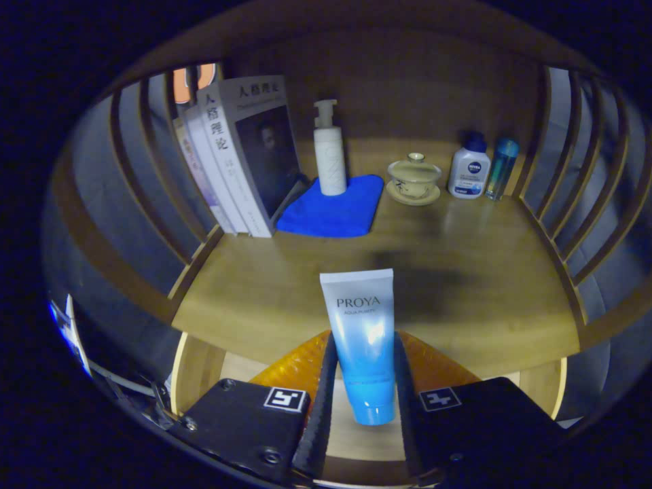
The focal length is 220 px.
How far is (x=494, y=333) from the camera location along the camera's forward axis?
0.15 metres

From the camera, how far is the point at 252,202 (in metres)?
0.28

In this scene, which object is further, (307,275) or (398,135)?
(398,135)

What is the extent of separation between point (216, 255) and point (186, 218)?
0.08m

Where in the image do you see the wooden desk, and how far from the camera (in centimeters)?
[253, 299], 24.6 centimeters

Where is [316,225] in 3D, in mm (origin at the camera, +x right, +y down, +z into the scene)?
(-14, -30, 305)

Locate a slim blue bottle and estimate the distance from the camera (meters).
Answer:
[502,168], 0.258 meters

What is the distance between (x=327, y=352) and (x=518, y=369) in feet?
0.63

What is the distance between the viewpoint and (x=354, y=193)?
0.34m

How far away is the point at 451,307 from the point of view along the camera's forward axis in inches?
7.43

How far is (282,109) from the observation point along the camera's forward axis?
0.912 ft

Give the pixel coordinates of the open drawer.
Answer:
(199,370)

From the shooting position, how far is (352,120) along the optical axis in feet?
0.97

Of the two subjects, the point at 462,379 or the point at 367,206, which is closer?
the point at 462,379

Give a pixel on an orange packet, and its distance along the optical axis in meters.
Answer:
[294, 367], 0.093 meters

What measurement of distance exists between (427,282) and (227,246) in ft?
0.97

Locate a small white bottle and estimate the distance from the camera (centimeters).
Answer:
(469, 170), 27.0 centimeters

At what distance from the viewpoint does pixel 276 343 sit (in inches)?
7.86

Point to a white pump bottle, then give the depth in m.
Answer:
[329,149], 0.309 m

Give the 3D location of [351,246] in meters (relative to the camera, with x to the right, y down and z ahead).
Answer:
(0.032, 0.002, 0.280)

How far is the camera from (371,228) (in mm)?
299

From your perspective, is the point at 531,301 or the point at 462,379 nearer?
the point at 462,379

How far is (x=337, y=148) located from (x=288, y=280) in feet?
0.76
